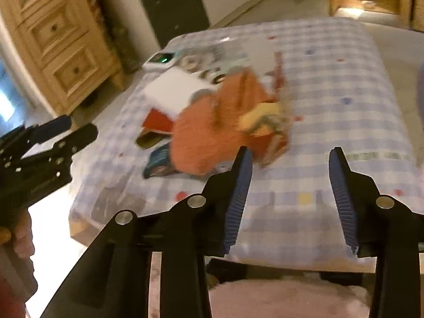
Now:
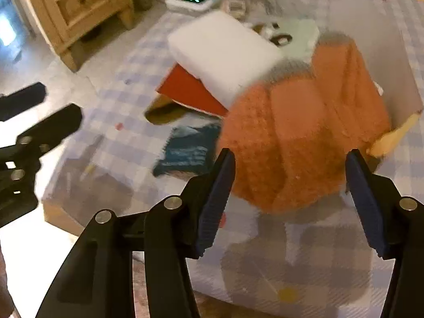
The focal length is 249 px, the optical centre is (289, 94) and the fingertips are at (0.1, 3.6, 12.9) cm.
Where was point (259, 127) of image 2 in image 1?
[186, 135]
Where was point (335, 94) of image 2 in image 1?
[232, 105]
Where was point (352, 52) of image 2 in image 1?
[247, 76]
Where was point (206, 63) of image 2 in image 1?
[166, 102]
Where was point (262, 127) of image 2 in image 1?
[187, 135]
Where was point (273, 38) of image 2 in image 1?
[215, 78]
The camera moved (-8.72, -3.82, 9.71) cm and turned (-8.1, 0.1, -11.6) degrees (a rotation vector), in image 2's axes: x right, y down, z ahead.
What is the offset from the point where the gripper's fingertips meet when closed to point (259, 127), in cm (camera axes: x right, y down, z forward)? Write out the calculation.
Same point in image 1: (186, 135)
Lens distortion: too large to triangulate
Estimated depth ≈ 13.6 cm
Right of the camera = (x − centre x) × depth ÷ focal length = (259 − 289) × 13.6 ÷ 249 = -1.6 cm
Down from the camera = (y − centre y) × depth ÷ focal length = (127 − 94) × 13.6 ÷ 249 = 1.8 cm
Offset = (right, down, depth) − fingertips = (-1.6, 1.8, 13.6) − (0.1, 3.6, 12.9) = (-1.7, -1.8, 0.7) cm
Would closing now pinch that exact spot? maybe
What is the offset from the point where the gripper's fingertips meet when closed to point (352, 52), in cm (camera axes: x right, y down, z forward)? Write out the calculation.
Same point in image 1: (247, 76)
Lens distortion: small
With the camera's turn undone = (247, 76) rotated by (8.1, -0.1, 11.6) degrees = (254, 32)
Shift in x = 254 − 352 = -98 px
Pixels from centre = 254 − 289 = -35 px
Depth = (focal length × move right − pixels from centre × move ahead) ÷ shift = (249 × (-8.72) − (-35) × 9.71) ÷ (-98) = (-2171.28 − (-339.85)) ÷ (-98) = -1831.43 ÷ (-98) = 18.7 cm
Right of the camera ≈ 4.9 cm
Down from the camera ≈ -3.2 cm
Offset = (right, down, depth) − fingertips = (4.9, -3.2, 18.7) − (0.1, 3.6, 12.9) = (4.8, -6.8, 5.8) cm
Would closing now pinch that exact spot? no
